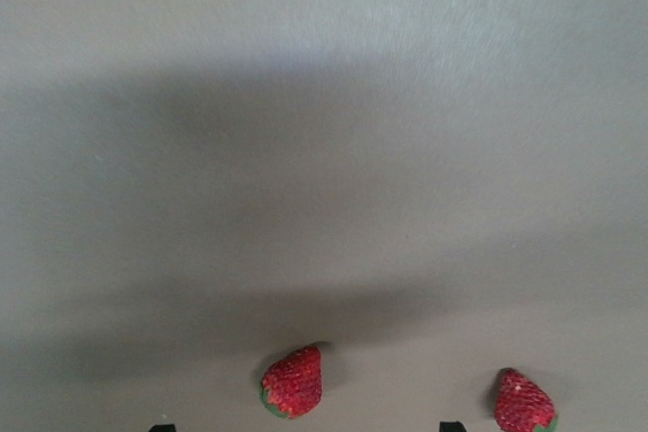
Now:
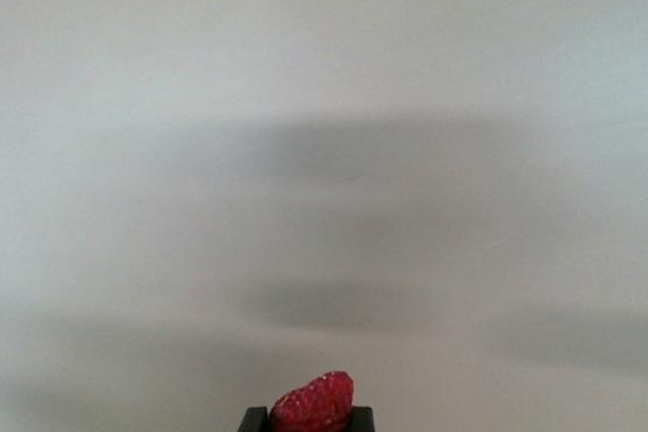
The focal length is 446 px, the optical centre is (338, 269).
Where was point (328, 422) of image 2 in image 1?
moved
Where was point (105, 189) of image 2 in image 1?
out of view
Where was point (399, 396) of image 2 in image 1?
out of view
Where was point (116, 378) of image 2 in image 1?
out of view
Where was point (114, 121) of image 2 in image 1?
out of view
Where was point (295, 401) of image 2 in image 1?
moved
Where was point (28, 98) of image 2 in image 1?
out of view
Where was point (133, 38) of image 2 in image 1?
out of view
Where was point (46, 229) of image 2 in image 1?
out of view
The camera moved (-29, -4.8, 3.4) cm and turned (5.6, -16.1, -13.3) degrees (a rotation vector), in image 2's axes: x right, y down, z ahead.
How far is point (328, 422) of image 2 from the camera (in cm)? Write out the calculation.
Same point in image 1: it moved, so can't triangulate
Estimated depth ~ 14.3 cm
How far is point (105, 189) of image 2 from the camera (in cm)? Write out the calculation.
Same point in image 1: out of view, so can't triangulate
Estimated depth ~ 31.1 cm
